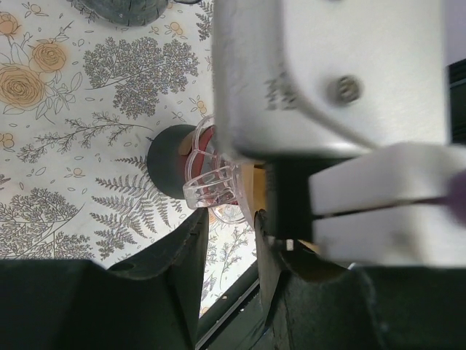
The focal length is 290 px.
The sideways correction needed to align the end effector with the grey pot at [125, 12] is 109mm to the left.
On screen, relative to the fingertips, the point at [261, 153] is higher.
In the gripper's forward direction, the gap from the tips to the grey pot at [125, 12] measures 228mm.
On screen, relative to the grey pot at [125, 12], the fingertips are lower.
